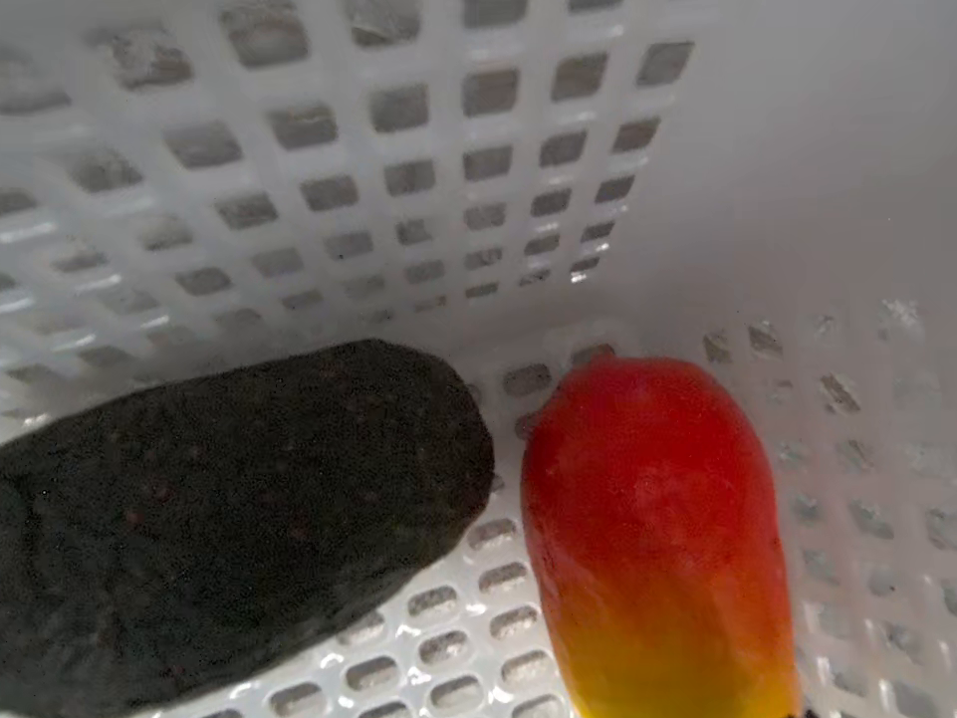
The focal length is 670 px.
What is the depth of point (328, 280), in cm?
10.4
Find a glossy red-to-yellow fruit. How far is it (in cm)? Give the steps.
Position in the image: (650, 529)
Endpoints: (542, 598), (783, 563)
Size in pixels = √((783 − 542)² + (598 − 563)²) = 244 px
Real size ≈ 4.2 cm
Depth = focal length × real size ÷ size in pixels = 670 × 4.2 ÷ 244 = 11.5 cm
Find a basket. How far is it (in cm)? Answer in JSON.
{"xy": [352, 150], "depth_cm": 7.5}
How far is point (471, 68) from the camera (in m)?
0.069
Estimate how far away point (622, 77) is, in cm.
7.8
